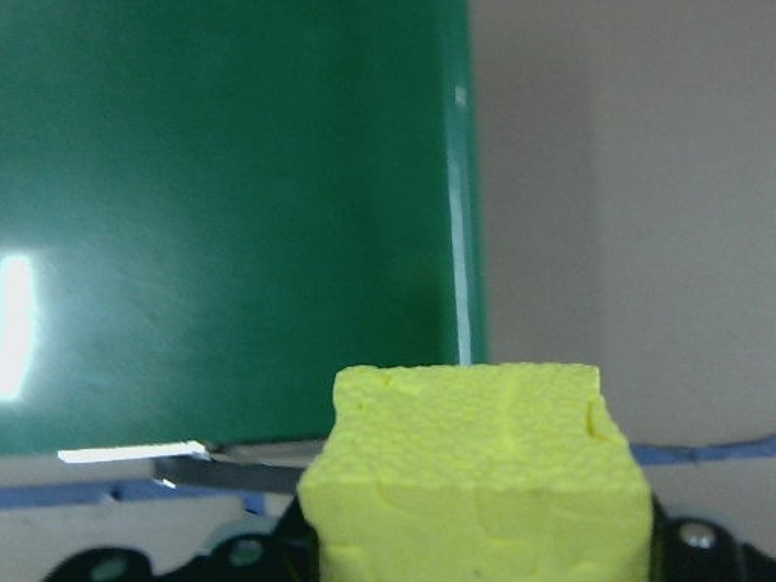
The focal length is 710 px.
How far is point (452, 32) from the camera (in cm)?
23.0
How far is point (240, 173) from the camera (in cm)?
23.5
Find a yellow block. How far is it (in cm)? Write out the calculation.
Position in the image: (489, 474)
Opposite edges: (306, 472), (640, 472)
Span in the image = 640 − 306 = 334 px
Real span ≈ 5.5 cm
Depth = focal length × real span ÷ span in the image = 710 × 5.5 ÷ 334 = 11.7 cm
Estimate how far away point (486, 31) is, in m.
0.280
